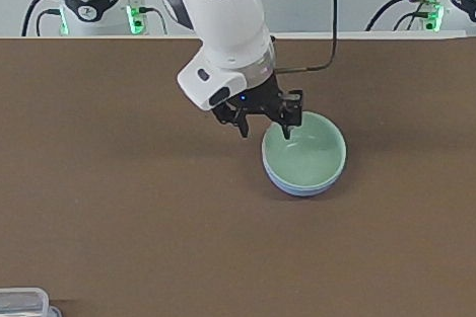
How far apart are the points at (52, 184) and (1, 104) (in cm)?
21.5
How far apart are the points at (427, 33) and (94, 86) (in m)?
0.740
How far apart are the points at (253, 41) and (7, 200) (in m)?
0.534
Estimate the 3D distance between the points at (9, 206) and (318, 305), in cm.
52.4
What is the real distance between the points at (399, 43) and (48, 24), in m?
0.780
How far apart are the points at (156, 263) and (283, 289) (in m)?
0.200
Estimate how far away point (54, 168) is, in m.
1.054
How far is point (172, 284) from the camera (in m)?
0.940
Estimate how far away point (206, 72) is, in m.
0.802
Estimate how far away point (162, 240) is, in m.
0.983
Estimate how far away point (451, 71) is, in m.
1.206
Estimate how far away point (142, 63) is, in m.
1.205
